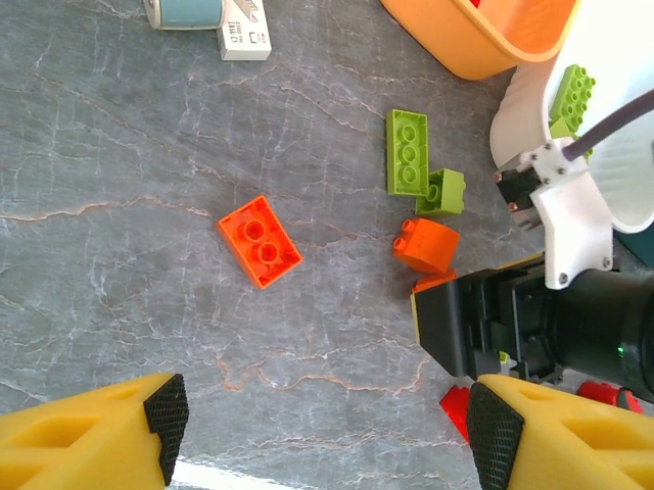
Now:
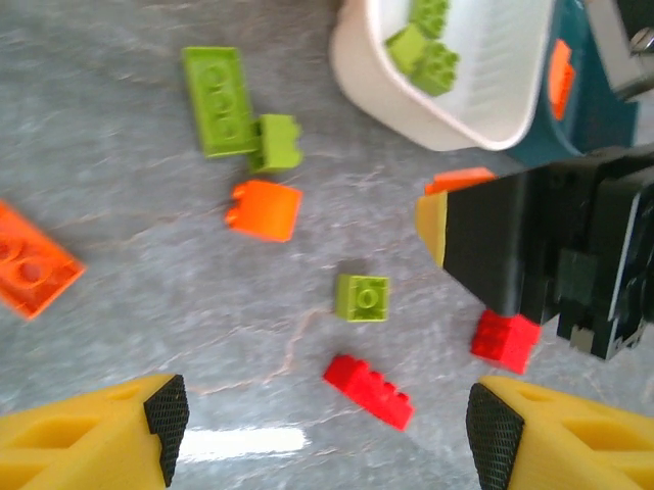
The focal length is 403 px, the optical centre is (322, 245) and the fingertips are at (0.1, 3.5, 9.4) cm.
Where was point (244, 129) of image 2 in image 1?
[421, 177]
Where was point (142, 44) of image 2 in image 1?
[360, 102]
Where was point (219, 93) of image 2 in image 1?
[407, 147]
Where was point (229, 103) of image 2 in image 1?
[413, 156]
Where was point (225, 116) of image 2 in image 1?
[408, 165]
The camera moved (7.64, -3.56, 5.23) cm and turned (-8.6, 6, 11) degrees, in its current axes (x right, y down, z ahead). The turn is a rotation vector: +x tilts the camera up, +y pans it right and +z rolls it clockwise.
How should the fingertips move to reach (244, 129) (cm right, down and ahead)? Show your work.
Same point in image 1: (421, 177)
Lens distortion: small
Without the rotation = (421, 177) rotated by (8.6, -6, -11) degrees = (360, 101)
Disparity in x = 360 − 244 = 116 px
Pixels from centre = 360 − 322 = 38 px
Depth = (focal length × move right − pixels from centre × move ahead) ÷ disparity = (403 × 7.64 − 38 × 5.23) ÷ 116 = (3078.92 − 198.74) ÷ 116 = 2880.18 ÷ 116 = 24.8 cm
Right of the camera = (x − centre x) × depth ÷ focal length = (244 − 322) × 24.8 ÷ 403 = -4.8 cm
Down from the camera = (y − centre y) × depth ÷ focal length = (129 − 245) × 24.8 ÷ 403 = -7.1 cm
Offset = (right, down, depth) − fingertips = (-4.8, -7.1, 24.8) − (0.1, 3.5, 9.4) = (-4.9, -10.6, 15.4) cm
Between the fingers? no
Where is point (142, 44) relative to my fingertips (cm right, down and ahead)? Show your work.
Same point in image 1: (360, 102)
Lens distortion: small
Without the rotation = (360, 102) rotated by (8.6, -6, -11) degrees = (283, 29)
Disparity in x = 283 − 142 = 141 px
Pixels from centre = 283 − 322 = -39 px
Depth = (focal length × move right − pixels from centre × move ahead) ÷ disparity = (403 × 7.64 − (-39) × 5.23) ÷ 141 = (3078.92 − (-203.97)) ÷ 141 = 3282.89 ÷ 141 = 23.3 cm
Right of the camera ≈ -10.5 cm
Down from the camera ≈ -11.8 cm
Offset = (right, down, depth) − fingertips = (-10.5, -11.8, 23.3) − (0.1, 3.5, 9.4) = (-10.6, -15.3, 13.9) cm
Between the fingers? no
